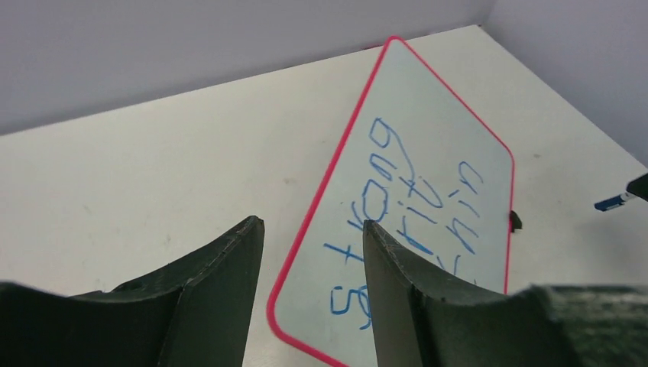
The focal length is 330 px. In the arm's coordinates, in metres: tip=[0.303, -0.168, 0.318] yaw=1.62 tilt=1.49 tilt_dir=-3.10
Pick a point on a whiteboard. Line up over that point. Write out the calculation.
Whiteboard: at (419, 173)
Where the gripper would land: (298, 308)
Gap right in the image ≈ 0.139 m
Gap up in the image ≈ 0.173 m
Image right, in the arm's axes = (cos(yaw), sin(yaw)) = (cos(1.62), sin(1.62)) = (-0.049, 0.999)
Image up, in the arm's axes = (-sin(yaw), cos(yaw)) = (-0.999, -0.049)
Move = gap right × image right + gap up × image up = 0.139 × (-0.049, 0.999) + 0.173 × (-0.999, -0.049) = (-0.180, 0.130) m
Goal = tip + move = (0.303, -0.168) + (-0.180, 0.130) = (0.123, -0.038) m
Length of the move = √((-0.180)² + 0.130²) = 0.222 m
Lined up already (within 0.02 m)? 0.222 ≥ 0.02, so no
